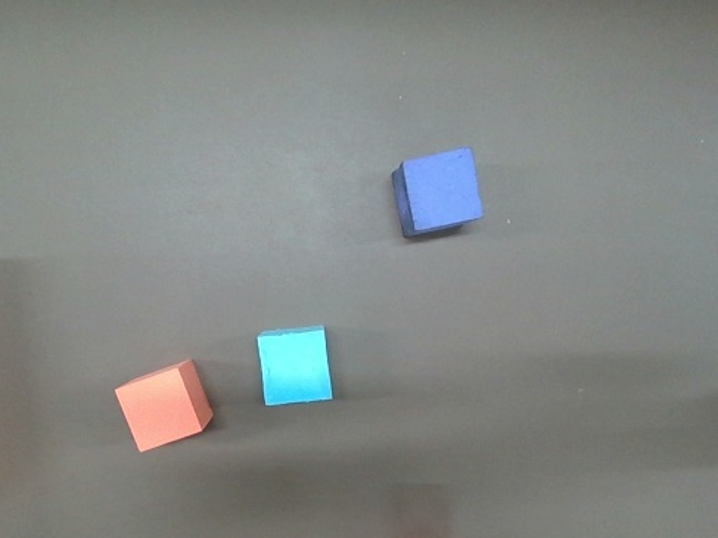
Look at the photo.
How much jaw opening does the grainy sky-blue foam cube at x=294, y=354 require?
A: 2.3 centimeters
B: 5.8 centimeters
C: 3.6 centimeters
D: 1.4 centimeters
B
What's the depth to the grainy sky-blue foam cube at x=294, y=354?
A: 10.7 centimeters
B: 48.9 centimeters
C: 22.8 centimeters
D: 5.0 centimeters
B
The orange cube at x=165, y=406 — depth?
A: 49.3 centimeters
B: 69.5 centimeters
A
